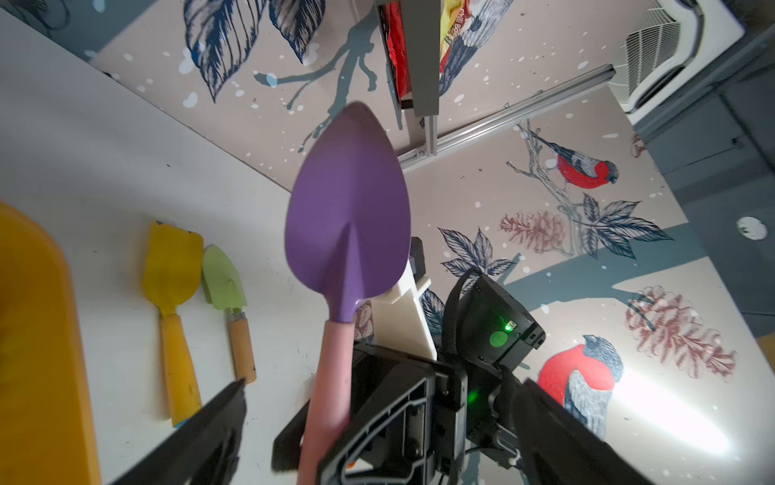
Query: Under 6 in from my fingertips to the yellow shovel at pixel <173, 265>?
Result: No.
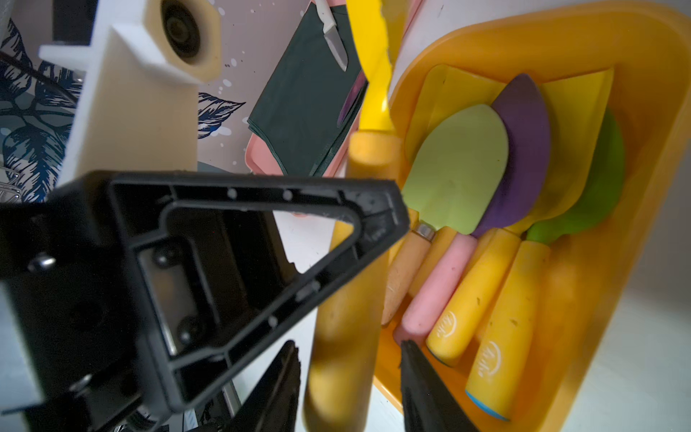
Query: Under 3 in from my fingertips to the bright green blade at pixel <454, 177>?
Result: No.
